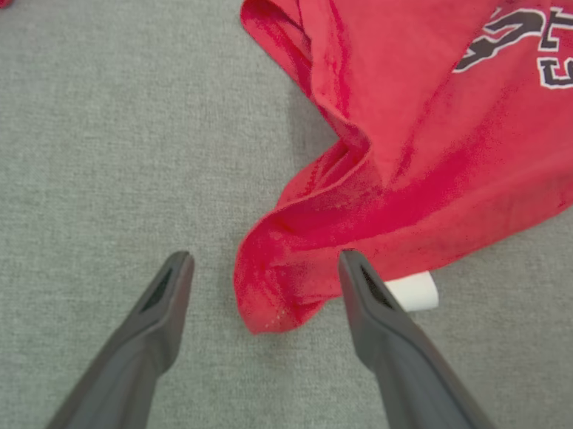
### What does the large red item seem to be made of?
It seems to be made of soft fabric.

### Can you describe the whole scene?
A crumpled red garment with black-and-white lettering lies on a grey, fabric-like surface. A white object sticks out from under its lower edge, and a bit of something red shows in the top left corner. Two dark, blurry gripper fingers reach in from the bottom of the view.

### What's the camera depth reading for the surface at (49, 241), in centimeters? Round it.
~13 cm.

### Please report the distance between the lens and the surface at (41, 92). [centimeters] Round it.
~15 cm.

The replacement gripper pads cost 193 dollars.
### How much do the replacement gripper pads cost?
They cost 193 dollars.

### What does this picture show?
It shows a red garment with black-and-white lettering on a grey surface, with a white object partly under it and two dark gripper fingers in front.

